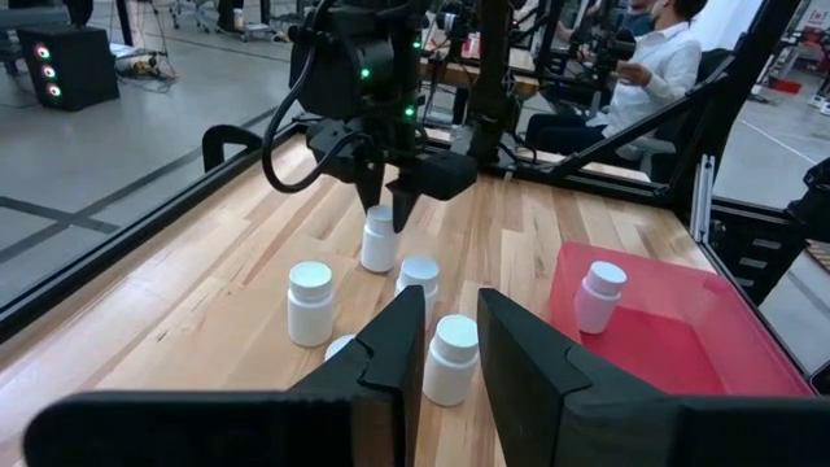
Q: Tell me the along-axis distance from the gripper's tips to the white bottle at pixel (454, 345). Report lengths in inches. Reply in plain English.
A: Looking down the gripper's axis, the fingertips are behind the white bottle at pixel (454, 345) by 6.8 inches.
